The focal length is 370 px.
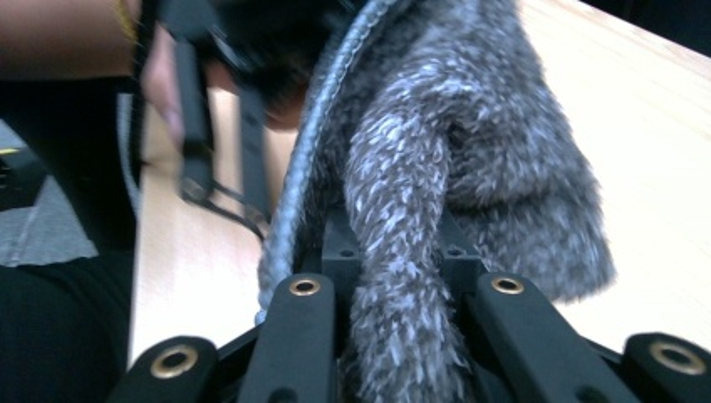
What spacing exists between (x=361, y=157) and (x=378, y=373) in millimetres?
46

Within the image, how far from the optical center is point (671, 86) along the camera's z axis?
1.203 feet

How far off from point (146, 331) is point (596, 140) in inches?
13.93

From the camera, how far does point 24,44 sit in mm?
226

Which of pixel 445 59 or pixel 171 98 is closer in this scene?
pixel 445 59

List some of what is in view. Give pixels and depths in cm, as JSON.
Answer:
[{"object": "grey fuzzy pouch", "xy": [468, 158], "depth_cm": 8.8}]

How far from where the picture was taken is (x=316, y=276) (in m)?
0.07

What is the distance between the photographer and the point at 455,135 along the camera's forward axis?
0.09 meters

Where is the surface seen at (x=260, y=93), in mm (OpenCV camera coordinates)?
(-33, -38, 128)

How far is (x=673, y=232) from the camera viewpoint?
0.24 metres

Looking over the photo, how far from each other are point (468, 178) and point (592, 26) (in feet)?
1.72

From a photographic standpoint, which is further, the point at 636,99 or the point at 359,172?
the point at 636,99

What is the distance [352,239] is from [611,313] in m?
0.19

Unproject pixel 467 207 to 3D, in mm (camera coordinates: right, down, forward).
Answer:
(29, 2, 94)

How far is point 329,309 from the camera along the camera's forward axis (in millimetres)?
63

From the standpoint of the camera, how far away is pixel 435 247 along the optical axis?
0.260 ft

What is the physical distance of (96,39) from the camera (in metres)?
0.23

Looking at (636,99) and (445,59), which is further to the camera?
(636,99)
